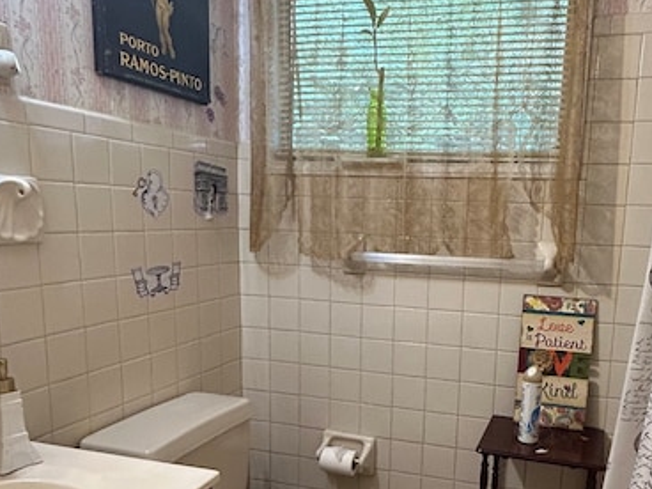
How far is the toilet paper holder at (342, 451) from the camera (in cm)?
206.1
